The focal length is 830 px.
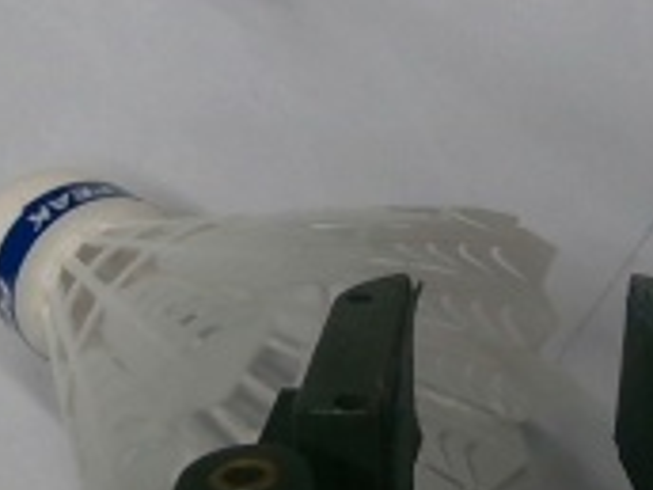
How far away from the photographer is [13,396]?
0.136 meters

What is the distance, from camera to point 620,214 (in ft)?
0.412

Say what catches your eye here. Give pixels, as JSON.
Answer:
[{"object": "feather skirt", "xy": [279, 343]}]

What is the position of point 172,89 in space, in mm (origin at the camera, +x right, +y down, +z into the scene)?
(-26, -27, 153)

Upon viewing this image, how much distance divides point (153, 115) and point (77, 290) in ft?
0.164

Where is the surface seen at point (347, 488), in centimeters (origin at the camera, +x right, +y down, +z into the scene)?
(0.2, 2.1, 7.2)

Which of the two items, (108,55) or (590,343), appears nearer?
(590,343)

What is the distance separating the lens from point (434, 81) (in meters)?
0.142

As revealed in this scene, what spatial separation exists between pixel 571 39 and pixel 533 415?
6.5cm

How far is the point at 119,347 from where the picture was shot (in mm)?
107

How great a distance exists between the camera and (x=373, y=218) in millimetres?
125

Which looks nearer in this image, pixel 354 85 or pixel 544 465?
pixel 544 465

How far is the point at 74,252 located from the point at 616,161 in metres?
0.082

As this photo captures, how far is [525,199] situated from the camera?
0.130 meters

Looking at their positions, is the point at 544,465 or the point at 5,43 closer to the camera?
the point at 544,465

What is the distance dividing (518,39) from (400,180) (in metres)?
0.033

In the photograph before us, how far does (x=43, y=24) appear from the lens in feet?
0.540

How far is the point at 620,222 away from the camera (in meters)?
0.125
